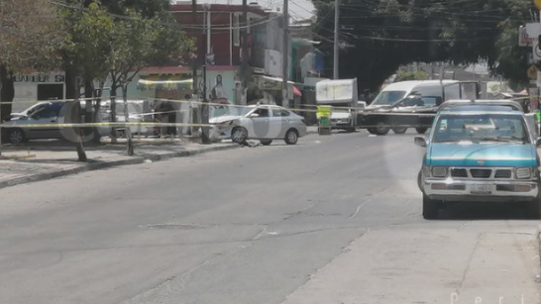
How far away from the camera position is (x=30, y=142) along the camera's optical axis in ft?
136

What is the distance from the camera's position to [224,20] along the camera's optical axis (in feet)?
221

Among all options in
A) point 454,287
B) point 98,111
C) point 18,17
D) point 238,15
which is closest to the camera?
point 454,287

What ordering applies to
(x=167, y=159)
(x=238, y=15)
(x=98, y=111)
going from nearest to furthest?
1. (x=167, y=159)
2. (x=98, y=111)
3. (x=238, y=15)

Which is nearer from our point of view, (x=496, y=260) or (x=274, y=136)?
(x=496, y=260)

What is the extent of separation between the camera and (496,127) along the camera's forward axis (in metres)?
18.2

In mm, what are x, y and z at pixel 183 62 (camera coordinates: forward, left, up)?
(61970, 4856, 5003)

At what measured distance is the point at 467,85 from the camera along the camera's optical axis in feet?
197

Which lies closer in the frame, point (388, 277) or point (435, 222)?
point (388, 277)

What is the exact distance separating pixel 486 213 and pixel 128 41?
74.0 feet

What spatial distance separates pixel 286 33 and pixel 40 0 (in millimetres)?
31598

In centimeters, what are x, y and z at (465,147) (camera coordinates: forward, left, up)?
(1745, -299, 8)

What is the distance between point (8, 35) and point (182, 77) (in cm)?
3125

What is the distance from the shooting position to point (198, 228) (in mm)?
16201

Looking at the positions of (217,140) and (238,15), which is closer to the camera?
(217,140)

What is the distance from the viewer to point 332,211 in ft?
61.4

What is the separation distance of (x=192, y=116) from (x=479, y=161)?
30.3 m

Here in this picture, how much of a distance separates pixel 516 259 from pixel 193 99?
35340 millimetres

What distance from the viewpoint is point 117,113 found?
46468mm

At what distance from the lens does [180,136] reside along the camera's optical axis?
46361mm

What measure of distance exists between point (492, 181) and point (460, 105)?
237 centimetres

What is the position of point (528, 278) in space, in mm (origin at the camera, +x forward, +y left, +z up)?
(11656, -2624, -1289)

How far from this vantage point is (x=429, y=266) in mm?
12586
